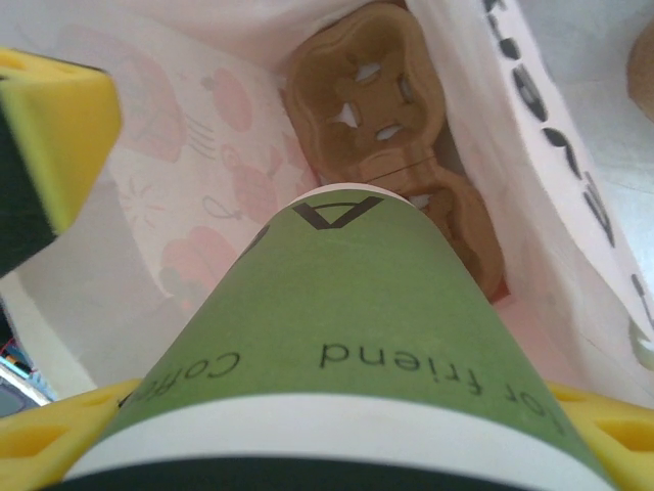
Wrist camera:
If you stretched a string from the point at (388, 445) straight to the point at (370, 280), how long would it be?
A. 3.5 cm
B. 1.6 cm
A
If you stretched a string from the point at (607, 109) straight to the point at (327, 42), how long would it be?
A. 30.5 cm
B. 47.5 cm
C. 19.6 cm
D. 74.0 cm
C
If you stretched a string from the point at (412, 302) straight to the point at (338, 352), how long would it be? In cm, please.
2.0 cm
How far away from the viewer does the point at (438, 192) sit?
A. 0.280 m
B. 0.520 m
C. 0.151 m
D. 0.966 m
A
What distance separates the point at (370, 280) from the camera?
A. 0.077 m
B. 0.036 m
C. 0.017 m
A
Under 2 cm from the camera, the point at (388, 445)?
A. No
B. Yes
A
